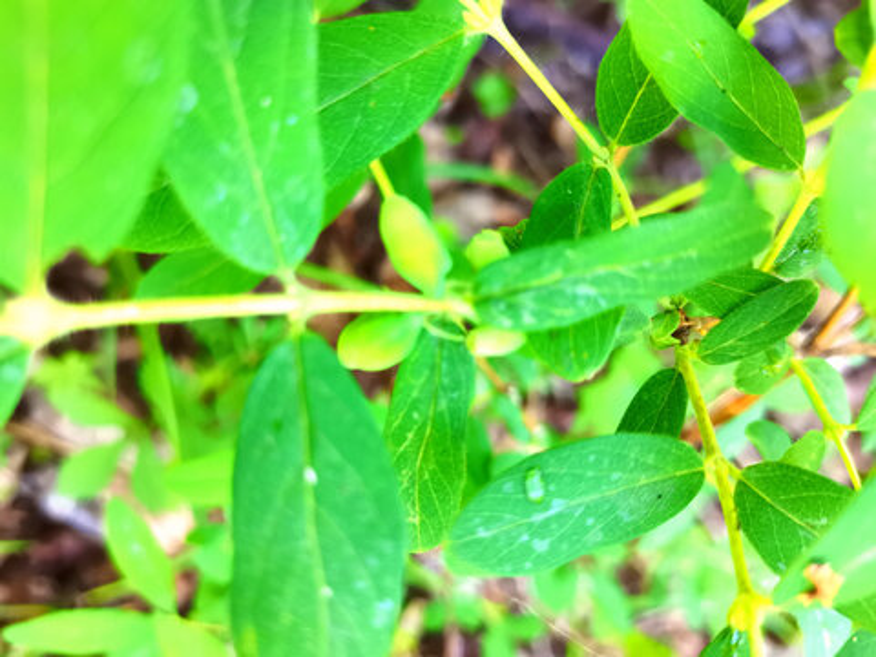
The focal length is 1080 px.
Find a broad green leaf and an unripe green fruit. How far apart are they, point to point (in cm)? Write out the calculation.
Broad green leaf: pixel (617, 265), depth ≈ 13.0 cm
Unripe green fruit: pixel (413, 243), depth ≈ 14.1 cm
Difference across the image ≈ 2.5 cm
Depth difference = 14.1 - 13.0 = 1.1 cm
Total distance = √(difference across the image² + depth difference²) = √(2.5² + 1.1²) = 2.7 cm
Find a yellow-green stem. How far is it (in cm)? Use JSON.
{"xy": [568, 115], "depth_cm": 16.8}
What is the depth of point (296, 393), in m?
0.138
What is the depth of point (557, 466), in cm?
16.7
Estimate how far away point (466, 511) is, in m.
0.166
